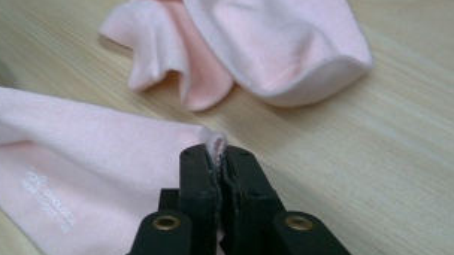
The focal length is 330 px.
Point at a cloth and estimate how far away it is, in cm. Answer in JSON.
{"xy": [260, 30], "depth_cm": 13.7}
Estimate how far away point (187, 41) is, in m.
0.144
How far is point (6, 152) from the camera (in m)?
0.162
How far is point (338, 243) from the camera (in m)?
0.063
